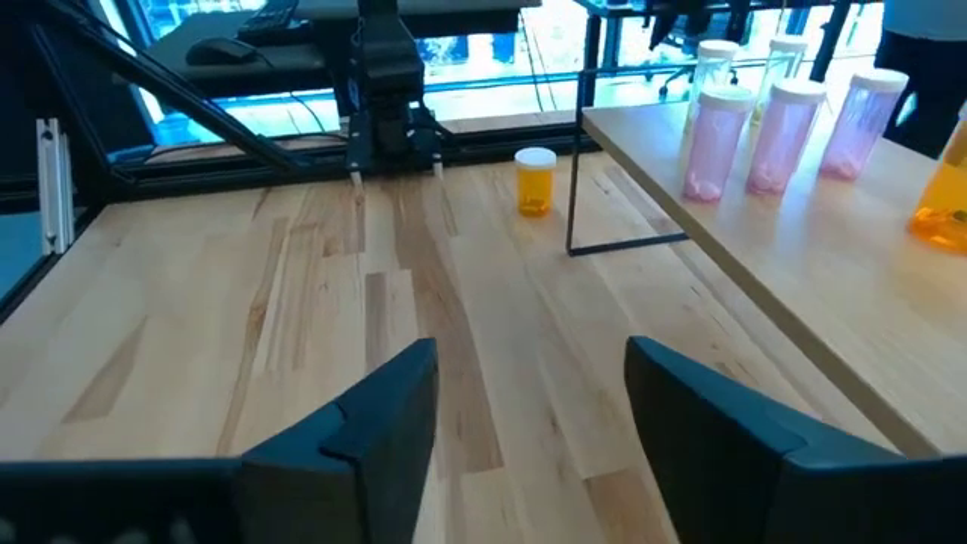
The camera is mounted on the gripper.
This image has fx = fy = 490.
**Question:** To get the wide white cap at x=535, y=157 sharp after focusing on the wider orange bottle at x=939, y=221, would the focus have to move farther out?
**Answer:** yes

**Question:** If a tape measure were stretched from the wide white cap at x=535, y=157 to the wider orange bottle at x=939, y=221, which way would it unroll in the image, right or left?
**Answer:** right

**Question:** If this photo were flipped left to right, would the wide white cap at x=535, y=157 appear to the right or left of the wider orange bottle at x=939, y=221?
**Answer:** right

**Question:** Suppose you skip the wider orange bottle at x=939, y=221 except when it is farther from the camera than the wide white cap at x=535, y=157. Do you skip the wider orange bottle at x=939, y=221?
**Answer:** yes

